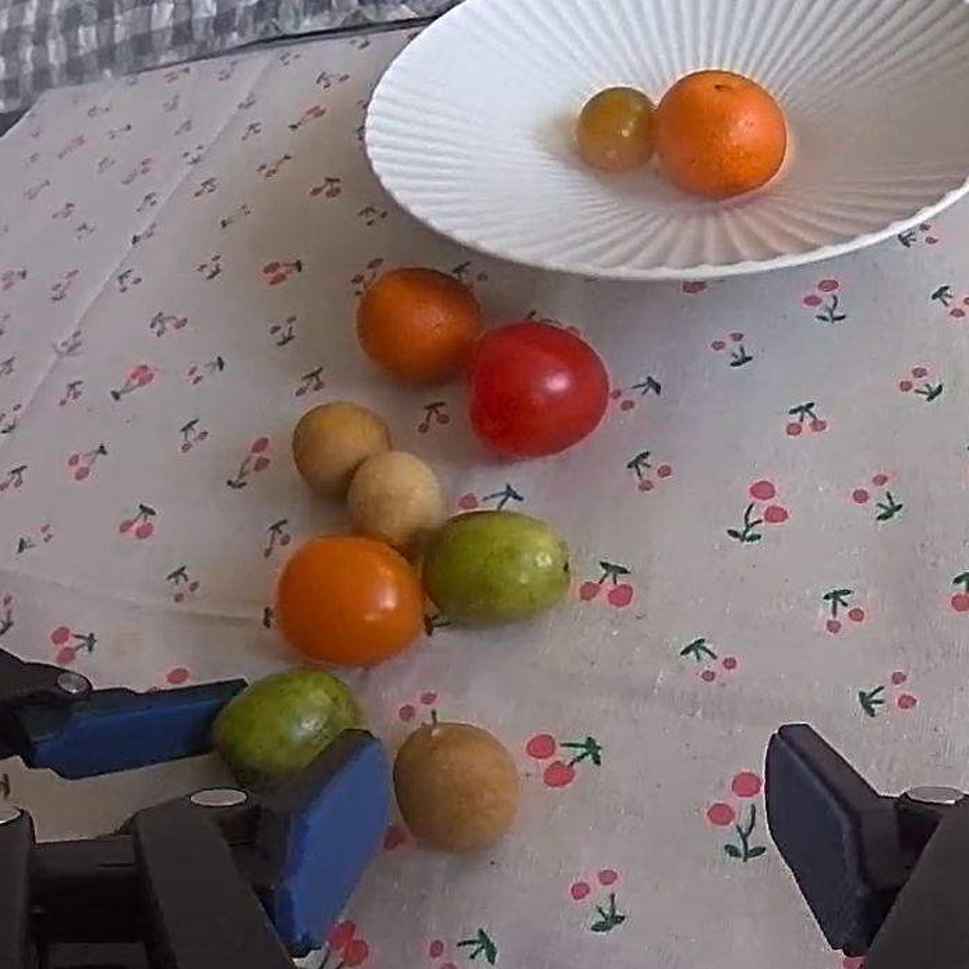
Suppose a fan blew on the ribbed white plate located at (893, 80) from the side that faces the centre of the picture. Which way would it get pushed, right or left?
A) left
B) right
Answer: B)
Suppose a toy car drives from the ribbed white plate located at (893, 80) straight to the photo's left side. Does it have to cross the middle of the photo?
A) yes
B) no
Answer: A)
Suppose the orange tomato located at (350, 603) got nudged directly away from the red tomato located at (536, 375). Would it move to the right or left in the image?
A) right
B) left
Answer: B)
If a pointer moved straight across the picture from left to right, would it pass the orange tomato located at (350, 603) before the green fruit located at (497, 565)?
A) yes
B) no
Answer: A)
